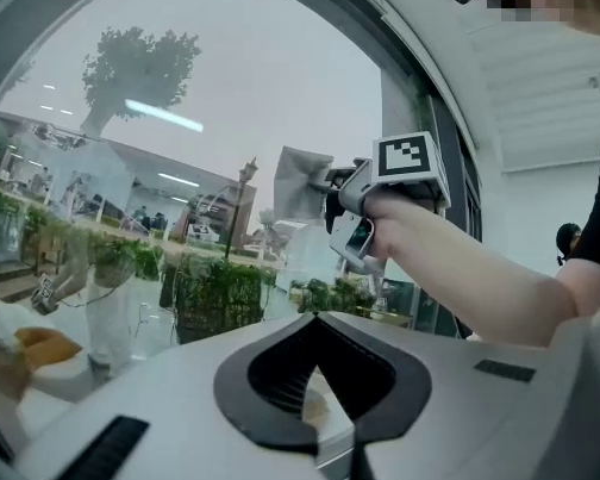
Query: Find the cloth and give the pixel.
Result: 299,174
